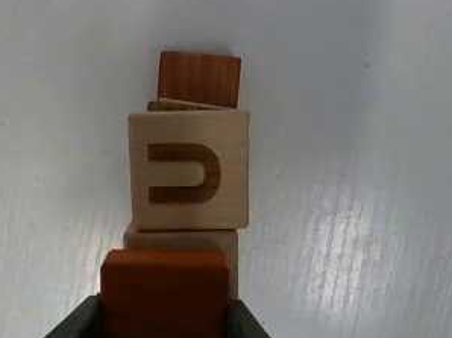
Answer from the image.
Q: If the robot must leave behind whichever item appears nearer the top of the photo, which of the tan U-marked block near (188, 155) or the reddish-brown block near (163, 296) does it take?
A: the reddish-brown block
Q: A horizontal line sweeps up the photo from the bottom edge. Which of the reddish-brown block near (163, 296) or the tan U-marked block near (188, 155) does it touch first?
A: the reddish-brown block
